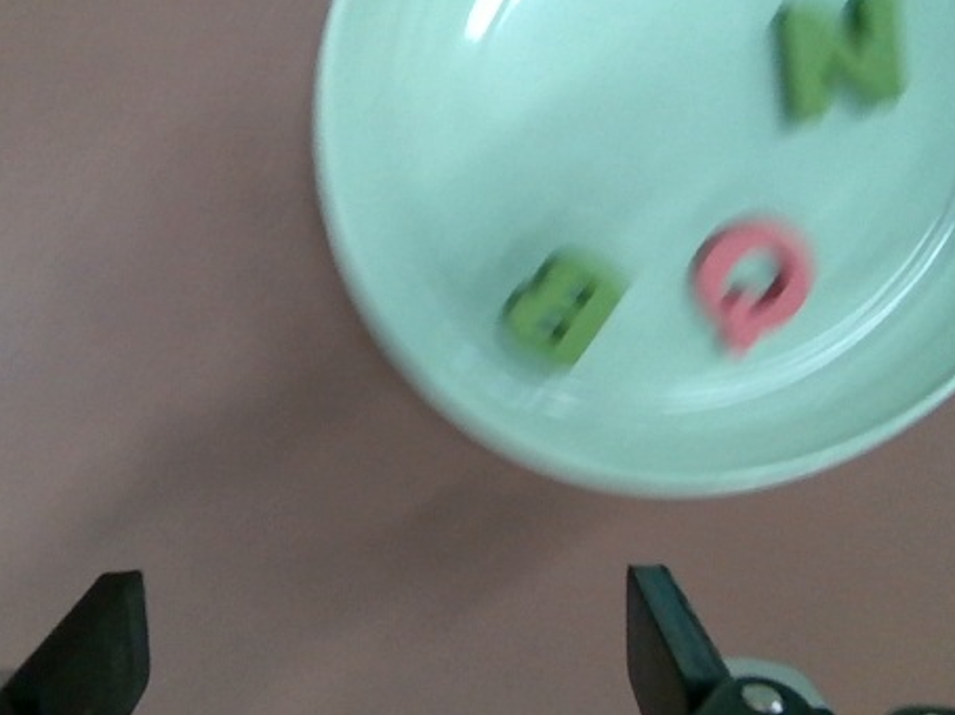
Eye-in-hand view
How far would the fingers have to move in a straight line to touch the round shallow pale green plate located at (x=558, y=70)?
Approximately 0.136 meters
